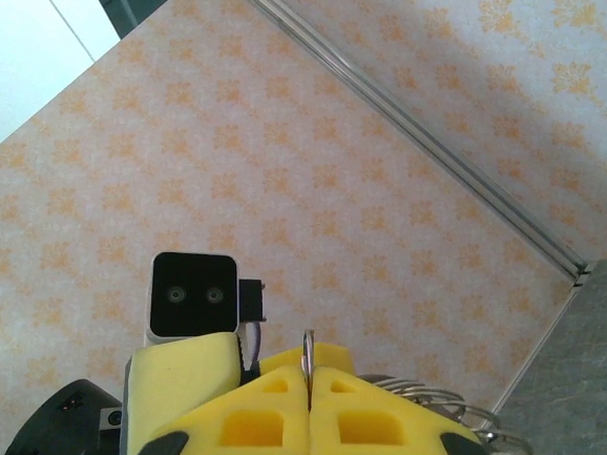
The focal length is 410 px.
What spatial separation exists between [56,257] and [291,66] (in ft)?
1.82

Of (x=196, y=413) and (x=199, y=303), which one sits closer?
(x=196, y=413)

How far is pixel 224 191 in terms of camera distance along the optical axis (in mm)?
755

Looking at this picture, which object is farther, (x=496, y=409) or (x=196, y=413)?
(x=496, y=409)

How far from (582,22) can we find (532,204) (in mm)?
366

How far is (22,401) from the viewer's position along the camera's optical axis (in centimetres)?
66.4

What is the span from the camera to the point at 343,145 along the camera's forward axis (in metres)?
0.79

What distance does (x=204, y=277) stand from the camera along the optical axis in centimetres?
20.4

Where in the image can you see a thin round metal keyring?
[307,349]

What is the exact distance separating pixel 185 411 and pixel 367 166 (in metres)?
0.72

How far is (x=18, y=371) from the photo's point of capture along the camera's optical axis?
672 mm

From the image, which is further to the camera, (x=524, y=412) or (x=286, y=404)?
(x=524, y=412)

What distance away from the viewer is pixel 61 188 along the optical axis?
0.73m

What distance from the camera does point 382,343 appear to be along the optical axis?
0.73m

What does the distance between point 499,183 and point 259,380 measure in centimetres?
79.2

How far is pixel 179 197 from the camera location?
746 millimetres

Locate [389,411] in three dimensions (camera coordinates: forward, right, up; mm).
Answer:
(70, 15, -32)

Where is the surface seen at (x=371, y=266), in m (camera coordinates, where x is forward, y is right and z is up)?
(0.754, 0.125, -0.072)
